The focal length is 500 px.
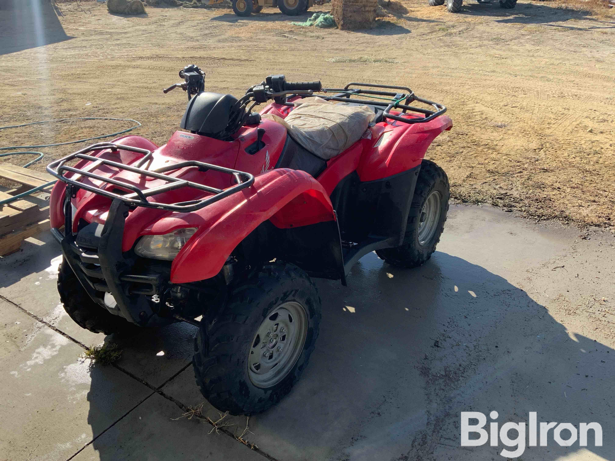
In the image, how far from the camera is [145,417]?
279cm

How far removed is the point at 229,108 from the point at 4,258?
9.63ft

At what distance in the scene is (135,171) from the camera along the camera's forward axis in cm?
238

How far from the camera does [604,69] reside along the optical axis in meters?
10.7

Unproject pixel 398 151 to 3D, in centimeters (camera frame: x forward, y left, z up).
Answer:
(356, -65, 56)

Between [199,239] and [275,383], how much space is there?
42.5 inches

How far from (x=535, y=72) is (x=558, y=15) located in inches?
322

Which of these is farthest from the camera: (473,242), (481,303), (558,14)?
(558,14)

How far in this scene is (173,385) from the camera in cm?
302

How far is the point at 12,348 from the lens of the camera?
3.34m

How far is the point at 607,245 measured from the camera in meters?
4.42

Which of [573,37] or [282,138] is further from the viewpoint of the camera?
[573,37]

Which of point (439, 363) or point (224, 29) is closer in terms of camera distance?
point (439, 363)

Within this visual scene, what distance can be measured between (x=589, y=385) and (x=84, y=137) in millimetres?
7080

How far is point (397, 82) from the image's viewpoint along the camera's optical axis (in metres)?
10.1

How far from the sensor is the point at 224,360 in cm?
244

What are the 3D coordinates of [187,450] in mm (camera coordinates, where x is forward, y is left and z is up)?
(2598, 624, -1146)

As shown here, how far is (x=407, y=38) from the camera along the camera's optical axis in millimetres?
14688

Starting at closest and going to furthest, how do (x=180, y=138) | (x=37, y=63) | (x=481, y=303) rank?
1. (x=180, y=138)
2. (x=481, y=303)
3. (x=37, y=63)

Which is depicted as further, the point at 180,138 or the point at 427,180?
the point at 427,180

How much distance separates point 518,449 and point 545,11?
61.6ft

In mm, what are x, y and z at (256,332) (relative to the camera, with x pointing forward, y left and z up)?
(2514, 257, -511)

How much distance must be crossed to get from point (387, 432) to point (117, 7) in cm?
2326
